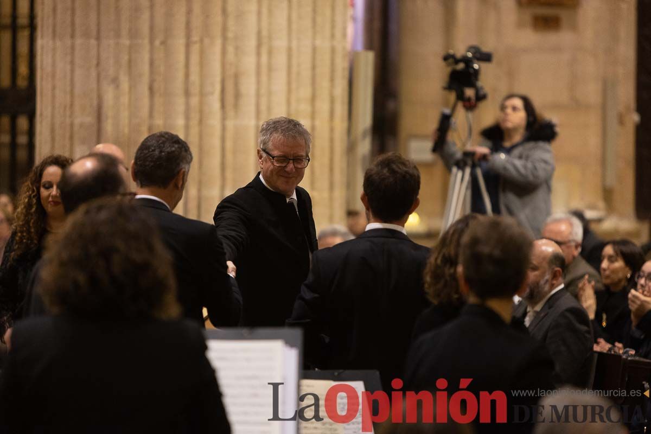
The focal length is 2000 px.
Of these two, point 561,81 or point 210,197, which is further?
point 561,81

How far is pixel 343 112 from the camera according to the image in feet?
45.5

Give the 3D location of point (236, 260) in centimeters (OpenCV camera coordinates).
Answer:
(-39, 19, 873)

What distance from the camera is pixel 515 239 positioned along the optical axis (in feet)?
17.8

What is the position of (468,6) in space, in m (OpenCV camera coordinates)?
(1.24, -1.82, 17.27)

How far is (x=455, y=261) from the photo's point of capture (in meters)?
6.40

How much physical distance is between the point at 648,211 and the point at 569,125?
109 inches

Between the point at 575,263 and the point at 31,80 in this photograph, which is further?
the point at 31,80

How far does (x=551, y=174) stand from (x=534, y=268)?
17.7ft

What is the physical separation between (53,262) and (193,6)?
8.84 m

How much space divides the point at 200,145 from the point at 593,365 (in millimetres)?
5381

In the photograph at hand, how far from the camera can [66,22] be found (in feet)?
44.0

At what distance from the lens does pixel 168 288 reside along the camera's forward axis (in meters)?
4.73

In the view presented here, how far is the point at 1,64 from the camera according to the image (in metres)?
18.6

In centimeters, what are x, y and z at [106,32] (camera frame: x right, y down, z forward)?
(-147, -123, 1336)

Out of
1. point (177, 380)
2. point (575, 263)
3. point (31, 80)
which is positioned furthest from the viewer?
point (31, 80)

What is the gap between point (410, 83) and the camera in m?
17.9

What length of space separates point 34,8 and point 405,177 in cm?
1025

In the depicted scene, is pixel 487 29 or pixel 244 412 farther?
pixel 487 29

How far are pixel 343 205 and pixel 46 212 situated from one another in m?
5.60

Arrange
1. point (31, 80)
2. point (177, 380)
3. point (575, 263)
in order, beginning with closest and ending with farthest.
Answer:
1. point (177, 380)
2. point (575, 263)
3. point (31, 80)

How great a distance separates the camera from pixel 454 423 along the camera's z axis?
432 centimetres

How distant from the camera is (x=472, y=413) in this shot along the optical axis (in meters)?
5.49
